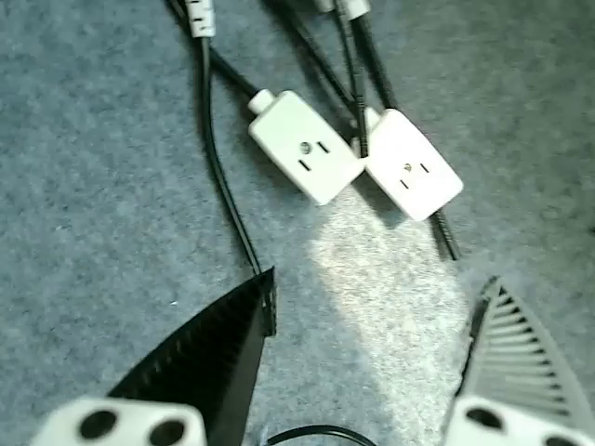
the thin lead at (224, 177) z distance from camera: 21cm
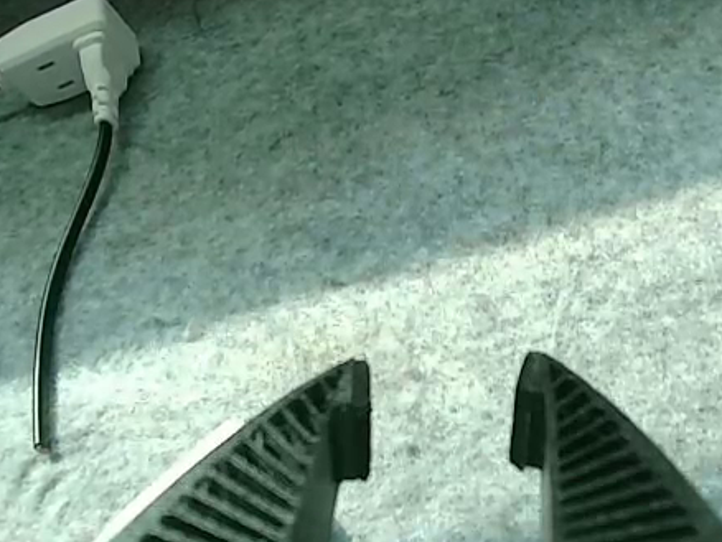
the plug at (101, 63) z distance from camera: 28cm
